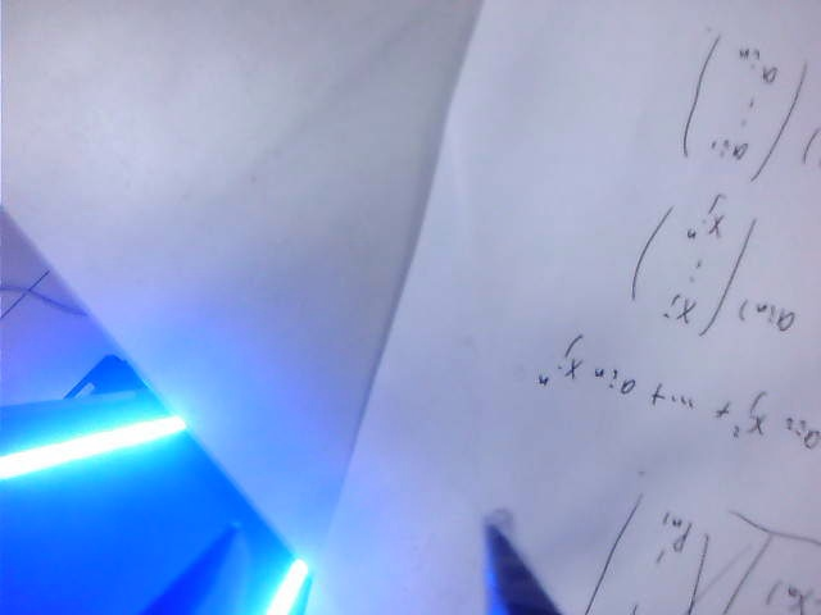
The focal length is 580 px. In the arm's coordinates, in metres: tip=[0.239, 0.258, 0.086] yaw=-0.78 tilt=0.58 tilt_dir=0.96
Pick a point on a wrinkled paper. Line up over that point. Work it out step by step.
Wrinkled paper: at (603, 295)
Where the gripper would land: (410, 453)
Gap right in the picture ≈ 0.048 m
Gap up in the picture ≈ 0.041 m
Picture right, in the arm's axes = (cos(yaw), sin(yaw)) = (cos(-0.78), sin(-0.78)) = (0.711, -0.703)
Picture up, in the arm's axes = (-sin(yaw), cos(yaw)) = (0.703, 0.711)
Move = gap right · picture right + gap up · picture up = 0.048 · (0.711, -0.703) + 0.041 · (0.703, 0.711) = (0.063, -0.005) m
Goal = tip + move = (0.239, 0.258) + (0.063, -0.005) = (0.302, 0.253) m
Distance to move = √(0.063² + (-0.005)²) = 0.063 m
Lined up before the move (within 0.02 m)? 0.063 ≥ 0.02, so no
